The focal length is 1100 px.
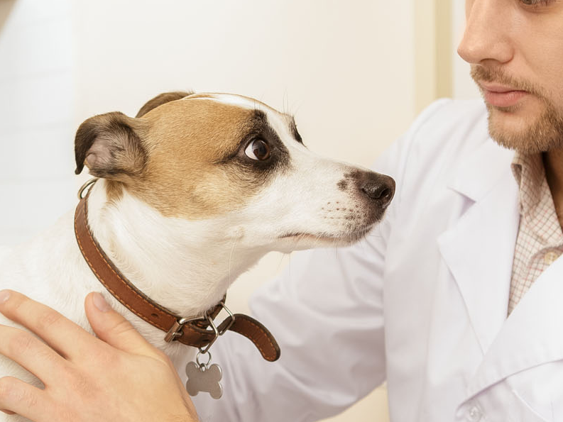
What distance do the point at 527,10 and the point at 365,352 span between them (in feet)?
1.95

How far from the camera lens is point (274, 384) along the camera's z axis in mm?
1551

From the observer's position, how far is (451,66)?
2806mm

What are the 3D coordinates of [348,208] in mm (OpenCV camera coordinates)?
(67, -2, 1146)

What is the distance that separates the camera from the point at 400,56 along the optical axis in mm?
2945

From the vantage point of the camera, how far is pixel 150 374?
1.03 meters

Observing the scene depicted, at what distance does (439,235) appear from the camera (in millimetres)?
1463

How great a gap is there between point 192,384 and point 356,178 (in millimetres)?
289

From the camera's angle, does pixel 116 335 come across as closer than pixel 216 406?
Yes

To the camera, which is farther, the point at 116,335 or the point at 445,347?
the point at 445,347

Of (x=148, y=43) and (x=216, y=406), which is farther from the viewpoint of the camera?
(x=148, y=43)

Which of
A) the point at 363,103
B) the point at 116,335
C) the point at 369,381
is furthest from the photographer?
the point at 363,103

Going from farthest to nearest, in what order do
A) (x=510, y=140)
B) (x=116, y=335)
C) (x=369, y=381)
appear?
(x=369, y=381), (x=510, y=140), (x=116, y=335)

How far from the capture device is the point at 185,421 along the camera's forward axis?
1.01 m

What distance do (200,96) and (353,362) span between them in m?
0.57

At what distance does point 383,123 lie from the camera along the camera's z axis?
116 inches

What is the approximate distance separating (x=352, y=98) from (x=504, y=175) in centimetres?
154

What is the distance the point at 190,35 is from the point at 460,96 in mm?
841

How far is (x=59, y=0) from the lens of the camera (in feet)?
11.0

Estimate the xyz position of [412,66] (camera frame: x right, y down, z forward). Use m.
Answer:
(0.33, -0.37, 2.92)

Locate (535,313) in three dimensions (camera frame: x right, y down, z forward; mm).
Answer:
(279, 114, 1260)

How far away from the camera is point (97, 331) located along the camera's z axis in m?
1.08

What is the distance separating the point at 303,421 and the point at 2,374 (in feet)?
2.16
